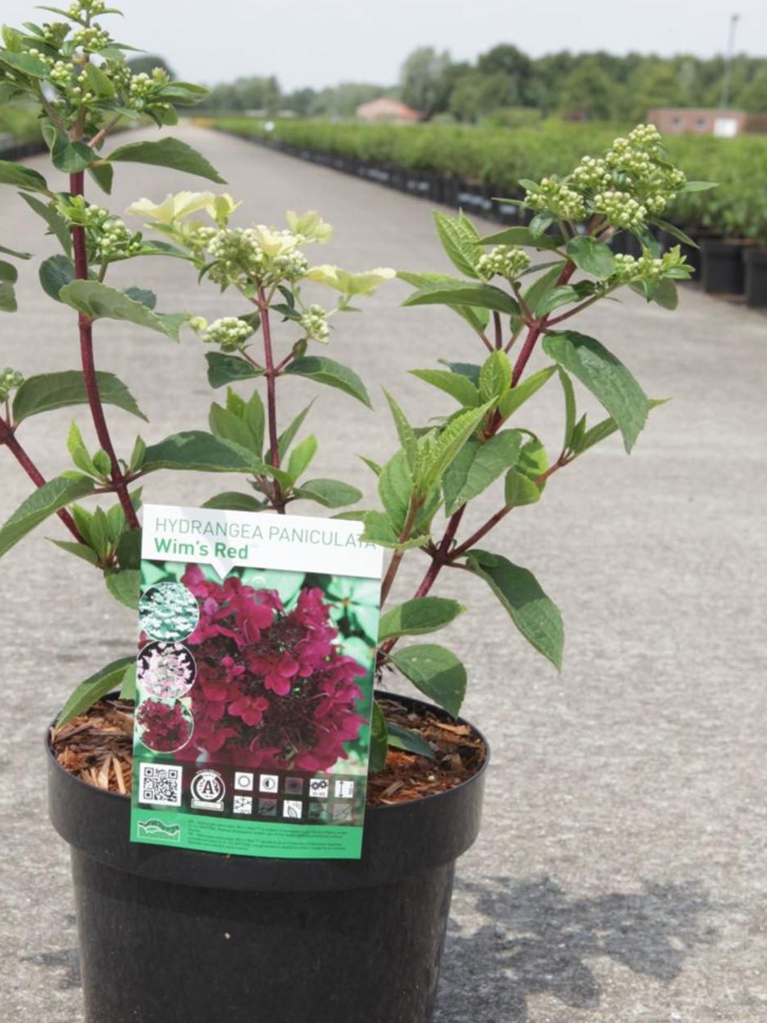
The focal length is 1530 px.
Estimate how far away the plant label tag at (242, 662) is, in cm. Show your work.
Edges: (255, 512), (255, 857)
Real size ≈ 38.1 cm
Size in the image = 857 − 512 = 345 px
Depth = focal length × real size / size in the image = 1530 × 38.1 / 345 = 169.0 cm
